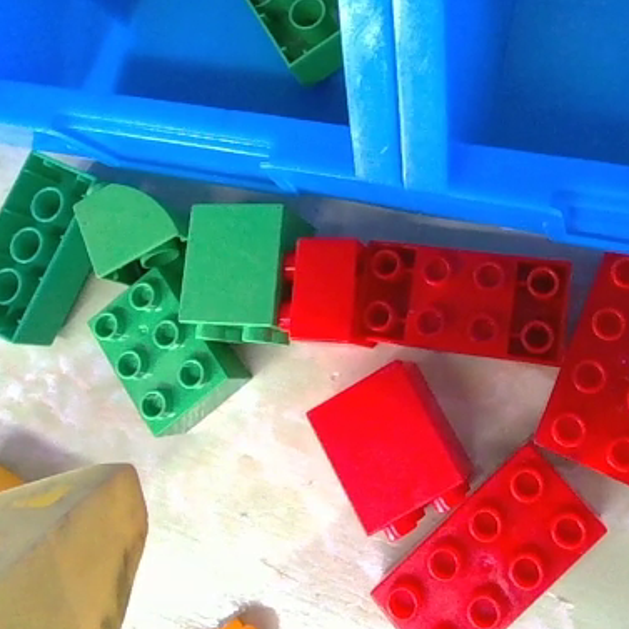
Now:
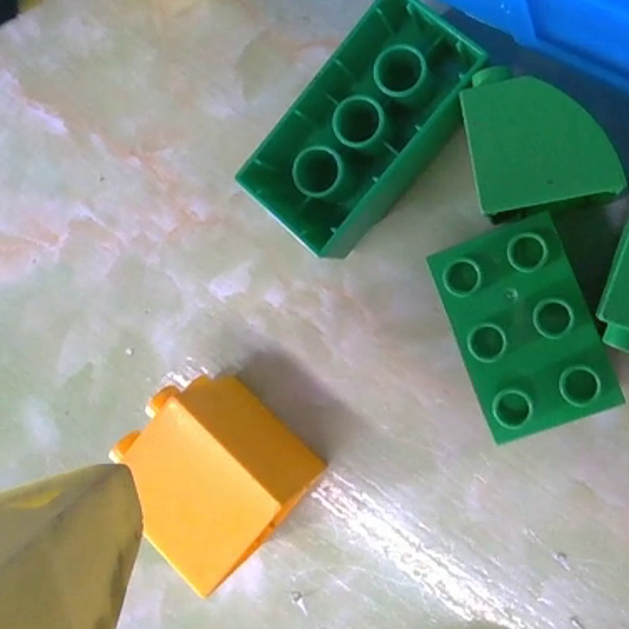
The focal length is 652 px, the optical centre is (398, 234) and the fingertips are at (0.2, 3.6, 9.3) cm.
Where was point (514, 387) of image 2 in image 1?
[152, 390]
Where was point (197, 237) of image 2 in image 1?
out of view
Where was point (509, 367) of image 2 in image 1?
[151, 379]
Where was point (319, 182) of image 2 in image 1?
[9, 293]
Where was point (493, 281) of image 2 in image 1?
[129, 324]
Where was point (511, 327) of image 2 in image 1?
[146, 351]
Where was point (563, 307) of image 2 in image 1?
[169, 325]
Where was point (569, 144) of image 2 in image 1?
[140, 218]
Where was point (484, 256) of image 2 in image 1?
[122, 308]
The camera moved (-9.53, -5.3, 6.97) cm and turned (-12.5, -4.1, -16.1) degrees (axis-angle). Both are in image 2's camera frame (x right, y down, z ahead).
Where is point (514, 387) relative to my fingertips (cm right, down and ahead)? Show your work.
In image 1: (152, 390)
Lens distortion: small
With the camera's turn undone = (152, 390) rotated by (12.5, 4.1, 16.1) degrees = (195, 180)
Parallax in x = 195 − 514 = -319 px
Pixels from centre = 195 − 398 = -203 px
Depth = (focal length × move right − pixels from centre × move ahead) / parallax = (652 × (-9.53) − (-203) × 6.97) / (-319) = (-6213.56 − (-1414.91)) / (-319) = -4798.65 / (-319) = 15.0 cm
Right of the camera = (x − centre x) × depth / focal length = (514 − 398) × 15.0 / 652 = 2.7 cm
Down from the camera = (y − centre y) × depth / focal length = (387 − 234) × 15.0 / 652 = 3.5 cm
Offset = (right, down, depth) − fingertips = (2.7, 3.5, 15.0) − (0.2, 3.6, 9.3) = (2.5, -0.1, 5.7) cm
Between the fingers? no
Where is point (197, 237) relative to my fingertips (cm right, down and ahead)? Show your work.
In image 1: out of view, so can't triangulate
Depth ≈ 19.3 cm
Right of the camera = (x − centre x) × depth / focal length = (197 − 398) × 19.3 / 652 = -5.9 cm
Down from the camera = (y − centre y) × depth / focal length = (237 − 234) × 19.3 / 652 = 0.1 cm
Offset = (right, down, depth) − fingertips = (-5.9, 0.1, 19.3) − (0.2, 3.6, 9.3) = (-6.1, -3.5, 10.0) cm
Between the fingers? no
